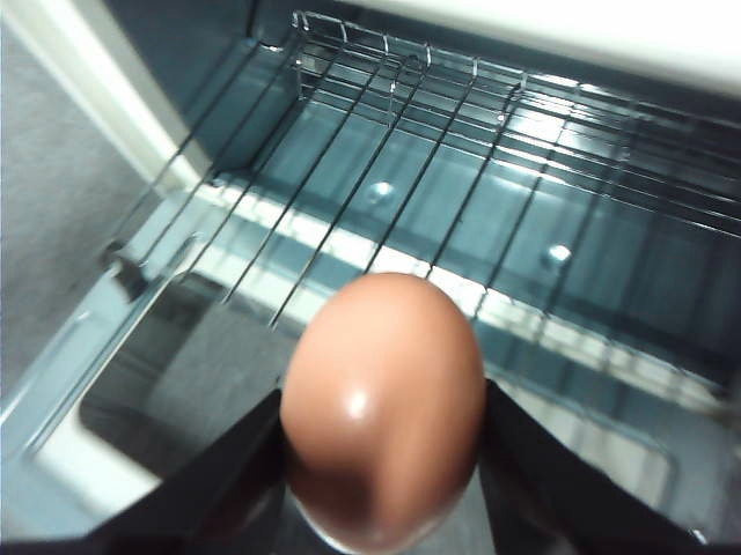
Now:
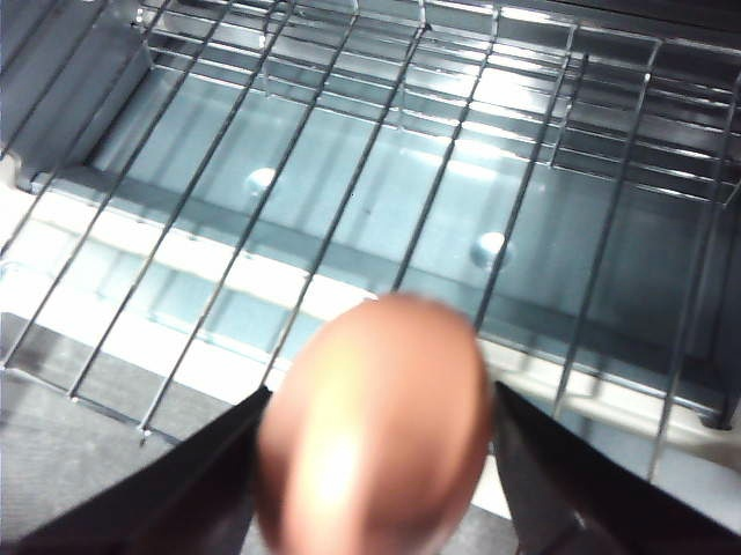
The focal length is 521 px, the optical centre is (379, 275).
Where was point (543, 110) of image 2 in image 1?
[607, 155]
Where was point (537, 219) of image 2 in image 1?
[595, 237]
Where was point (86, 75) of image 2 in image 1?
[256, 102]
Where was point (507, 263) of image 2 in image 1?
[572, 270]
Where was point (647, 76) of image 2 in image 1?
[691, 135]
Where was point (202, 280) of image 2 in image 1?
[339, 260]
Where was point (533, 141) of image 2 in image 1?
[597, 178]
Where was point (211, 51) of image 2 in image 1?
[343, 88]
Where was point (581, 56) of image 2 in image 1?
[640, 115]
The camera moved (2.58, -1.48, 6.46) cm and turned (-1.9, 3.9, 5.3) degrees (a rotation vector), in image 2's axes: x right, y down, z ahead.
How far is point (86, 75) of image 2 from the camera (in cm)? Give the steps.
Same point in image 1: (256, 102)
Lens distortion: small
Without the rotation = (256, 102) rotated by (1.9, -3.9, -5.3) degrees = (199, 93)
Disparity in x = 199 - 86 = 113 px
Pixels from centre = 199 - 379 = -180 px
Depth = (focal length * move right - pixels from centre * move ahead) / disparity = (521 * 2.58 - (-180) * 6.46) / 113 = (1344.18 - (-1162.8)) / 113 = 2506.98 / 113 = 22.2 cm
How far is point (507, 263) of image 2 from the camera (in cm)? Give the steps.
Same point in image 1: (572, 270)
Lens distortion: small
Without the rotation = (572, 270) rotated by (1.9, -3.9, -5.3) degrees = (531, 237)
Disparity in y = 237 - 263 = -26 px
Pixels from centre = 237 - 275 = -38 px
Depth = (focal length * move down - pixels from centre * move ahead) / disparity = (521 * (-1.48) - (-38) * 6.46) / (-26) = (-771.08 - (-245.48)) / (-26) = -525.6 / (-26) = 20.2 cm
